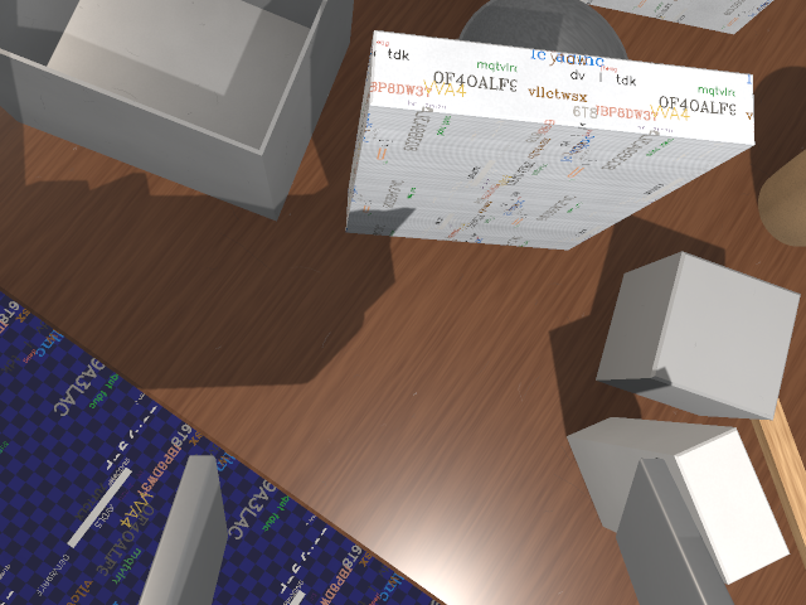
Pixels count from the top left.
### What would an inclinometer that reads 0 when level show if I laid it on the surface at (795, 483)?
0 deg

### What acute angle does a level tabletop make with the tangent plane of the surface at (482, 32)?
58 deg

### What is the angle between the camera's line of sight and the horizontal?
79 deg

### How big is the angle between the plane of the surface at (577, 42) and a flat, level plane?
53 deg

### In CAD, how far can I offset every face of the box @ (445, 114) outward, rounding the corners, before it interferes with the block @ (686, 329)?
1.2 inches

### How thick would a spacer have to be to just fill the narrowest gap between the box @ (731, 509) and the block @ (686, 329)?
0.6 inches

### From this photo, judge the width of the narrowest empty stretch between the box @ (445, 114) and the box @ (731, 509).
3.3 inches

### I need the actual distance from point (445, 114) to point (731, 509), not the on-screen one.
6.4 inches

